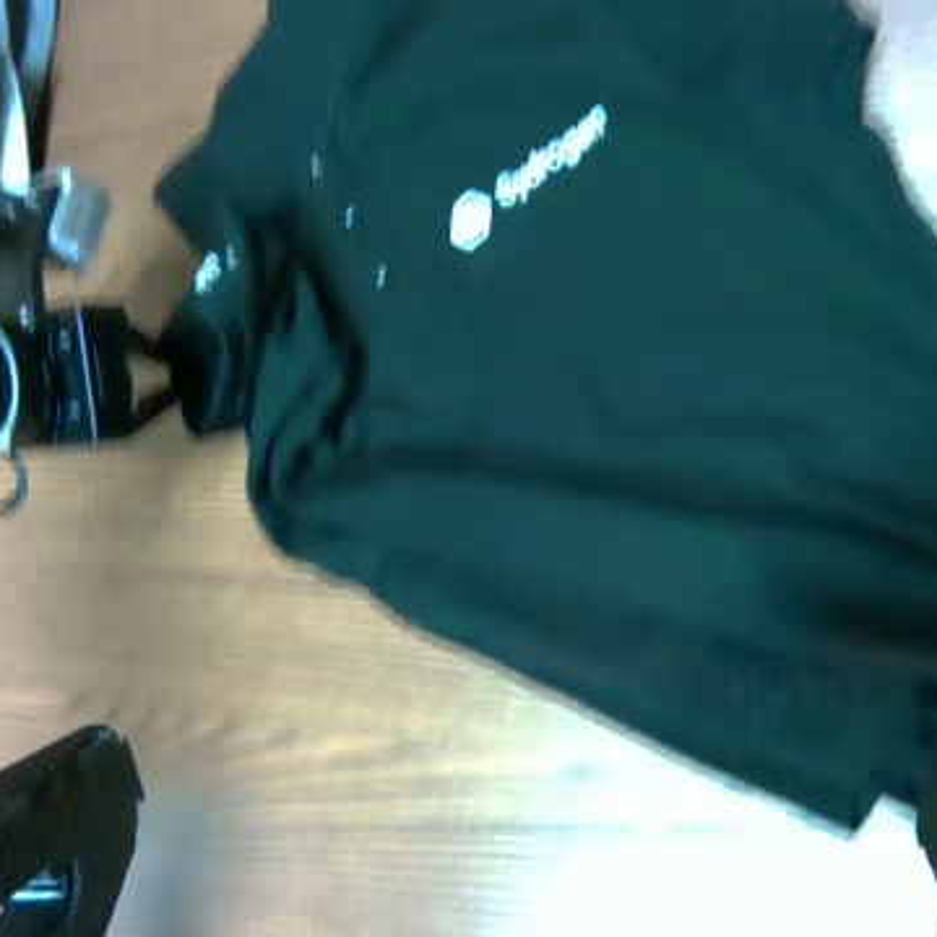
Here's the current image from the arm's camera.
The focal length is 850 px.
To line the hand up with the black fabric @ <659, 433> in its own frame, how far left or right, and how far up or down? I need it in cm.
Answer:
6.0 centimeters right, then 8.2 centimeters down.
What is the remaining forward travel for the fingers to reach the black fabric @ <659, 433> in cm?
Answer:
30.1 centimeters.
